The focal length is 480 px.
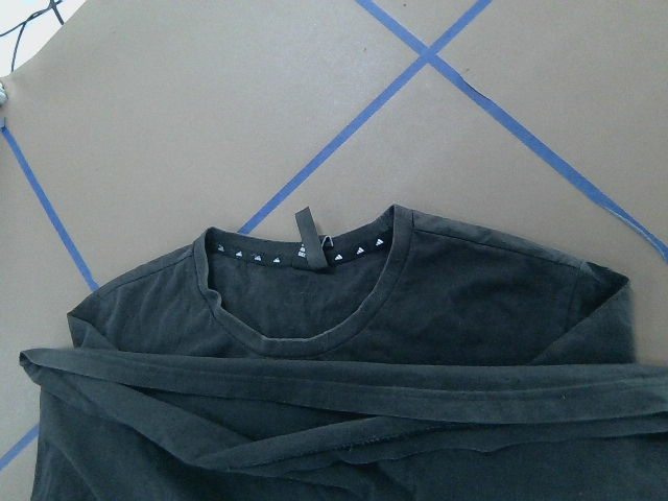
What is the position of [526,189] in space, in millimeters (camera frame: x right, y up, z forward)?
(151, 47, 381)

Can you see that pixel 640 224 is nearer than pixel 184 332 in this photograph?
Yes

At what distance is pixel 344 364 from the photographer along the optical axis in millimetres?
378

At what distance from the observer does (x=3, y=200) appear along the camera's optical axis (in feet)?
1.86

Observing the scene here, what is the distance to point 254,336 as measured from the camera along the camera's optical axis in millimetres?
419

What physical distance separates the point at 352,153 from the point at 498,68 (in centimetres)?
14.3

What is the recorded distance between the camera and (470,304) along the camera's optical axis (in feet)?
1.22

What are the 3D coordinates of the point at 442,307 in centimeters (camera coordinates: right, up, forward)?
(8.4, -4.6, 37.8)

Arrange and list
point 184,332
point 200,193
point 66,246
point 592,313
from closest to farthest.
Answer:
point 592,313 → point 184,332 → point 200,193 → point 66,246

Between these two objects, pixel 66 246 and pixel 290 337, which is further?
pixel 66 246

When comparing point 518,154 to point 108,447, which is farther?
point 108,447

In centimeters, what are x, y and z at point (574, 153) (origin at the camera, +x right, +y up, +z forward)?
(18.6, 7.4, 37.5)

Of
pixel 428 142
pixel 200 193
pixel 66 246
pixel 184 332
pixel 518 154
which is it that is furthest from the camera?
pixel 66 246

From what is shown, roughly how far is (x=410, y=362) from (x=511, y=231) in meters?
0.13

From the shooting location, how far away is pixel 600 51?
387mm

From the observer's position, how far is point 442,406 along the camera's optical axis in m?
0.34

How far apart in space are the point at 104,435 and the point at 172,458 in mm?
72

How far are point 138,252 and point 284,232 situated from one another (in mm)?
159

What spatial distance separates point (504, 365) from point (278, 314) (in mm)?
187

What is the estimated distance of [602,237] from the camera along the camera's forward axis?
1.170 feet

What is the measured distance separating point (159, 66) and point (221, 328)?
1.014 feet

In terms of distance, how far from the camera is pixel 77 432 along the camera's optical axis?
438 mm

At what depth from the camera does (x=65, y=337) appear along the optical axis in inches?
19.35
